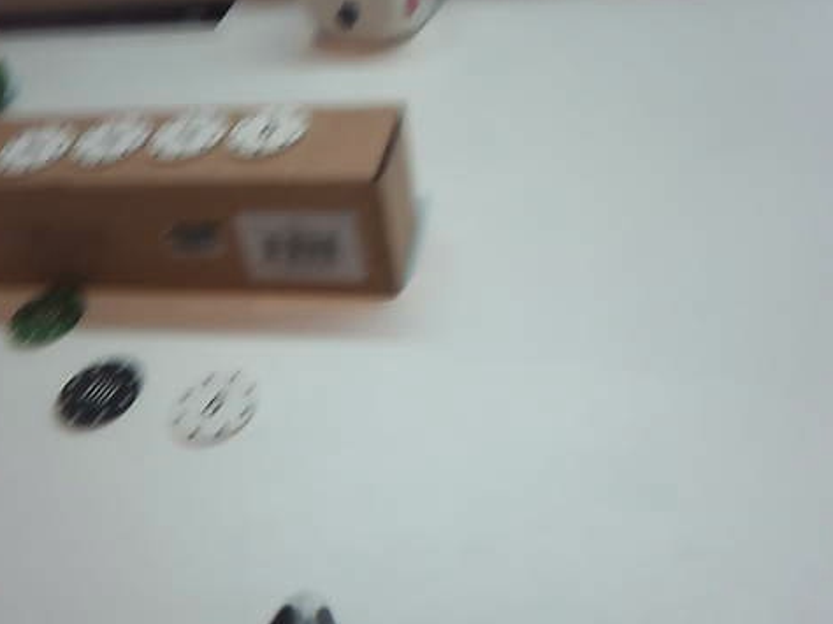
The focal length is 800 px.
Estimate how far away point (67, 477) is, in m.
0.338
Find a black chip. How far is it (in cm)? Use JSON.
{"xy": [101, 392], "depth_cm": 36.9}
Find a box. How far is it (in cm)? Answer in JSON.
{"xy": [317, 213], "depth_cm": 36.3}
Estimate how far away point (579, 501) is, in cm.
29.2
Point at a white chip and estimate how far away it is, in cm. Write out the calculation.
Location: (273, 129)
Endpoints: (228, 144), (308, 117)
Apparent span = √((308 - 228)² + (144 - 117)²) = 84 px
Real span ≈ 4.1 cm
Depth = focal length · real span / apparent span = 800 · 4.1 / 84 = 39.0 cm
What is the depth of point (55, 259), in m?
0.419
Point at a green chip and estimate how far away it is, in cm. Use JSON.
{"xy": [55, 310], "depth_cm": 42.0}
